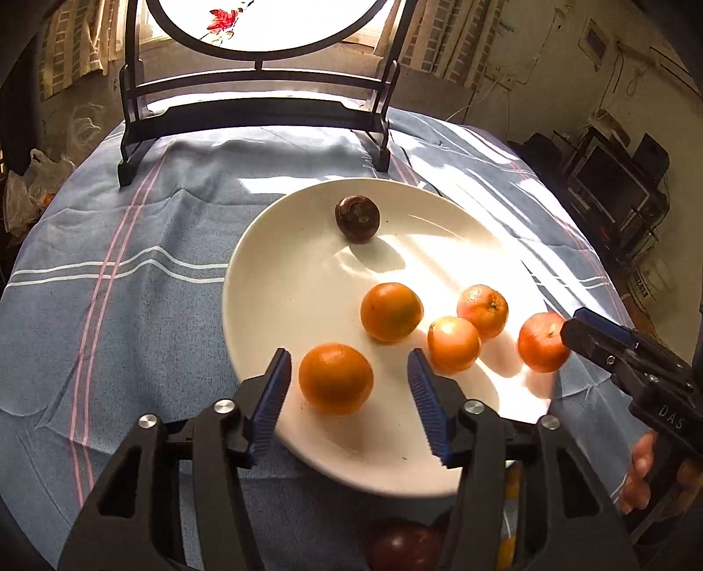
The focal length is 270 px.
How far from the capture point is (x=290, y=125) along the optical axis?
1.013 feet

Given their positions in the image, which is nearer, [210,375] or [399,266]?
[210,375]

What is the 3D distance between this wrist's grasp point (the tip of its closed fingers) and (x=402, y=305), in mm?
50

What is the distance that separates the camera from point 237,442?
60mm

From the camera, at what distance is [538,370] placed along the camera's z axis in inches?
5.95

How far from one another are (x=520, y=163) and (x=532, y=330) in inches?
22.36

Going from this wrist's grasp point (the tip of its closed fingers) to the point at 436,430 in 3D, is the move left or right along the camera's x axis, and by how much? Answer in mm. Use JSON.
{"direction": "right", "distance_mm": 29}

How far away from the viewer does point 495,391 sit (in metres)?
0.171

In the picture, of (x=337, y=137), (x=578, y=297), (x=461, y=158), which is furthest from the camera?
(x=461, y=158)

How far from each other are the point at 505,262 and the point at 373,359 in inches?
6.46

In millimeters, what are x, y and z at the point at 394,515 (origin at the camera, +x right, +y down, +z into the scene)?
(27, 134, 116)

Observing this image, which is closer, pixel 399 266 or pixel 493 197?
pixel 399 266

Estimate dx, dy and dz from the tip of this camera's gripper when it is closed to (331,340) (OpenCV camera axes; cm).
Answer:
(-1.1, -0.2, 4.0)

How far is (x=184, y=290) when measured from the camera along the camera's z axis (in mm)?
170

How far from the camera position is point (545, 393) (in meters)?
0.148

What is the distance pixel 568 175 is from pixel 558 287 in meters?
1.418

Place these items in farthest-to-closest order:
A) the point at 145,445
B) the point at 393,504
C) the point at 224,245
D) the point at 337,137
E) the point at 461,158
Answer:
the point at 461,158, the point at 337,137, the point at 224,245, the point at 393,504, the point at 145,445

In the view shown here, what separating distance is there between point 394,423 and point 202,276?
169 millimetres

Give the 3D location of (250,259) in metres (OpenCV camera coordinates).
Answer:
(-0.063, -0.019, 0.166)

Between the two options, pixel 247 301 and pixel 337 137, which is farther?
pixel 337 137

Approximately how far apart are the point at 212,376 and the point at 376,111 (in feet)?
1.214

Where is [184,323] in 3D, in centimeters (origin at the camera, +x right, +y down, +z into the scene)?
(-10.9, 2.3, 15.5)

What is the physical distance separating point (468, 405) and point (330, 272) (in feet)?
0.477

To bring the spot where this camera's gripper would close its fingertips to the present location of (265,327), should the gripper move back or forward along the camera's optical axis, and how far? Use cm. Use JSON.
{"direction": "forward", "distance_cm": 2.5}

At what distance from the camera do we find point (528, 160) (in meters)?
0.935

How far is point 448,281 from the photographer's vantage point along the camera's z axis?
0.730ft

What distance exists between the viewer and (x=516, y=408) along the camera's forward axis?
0.154 meters
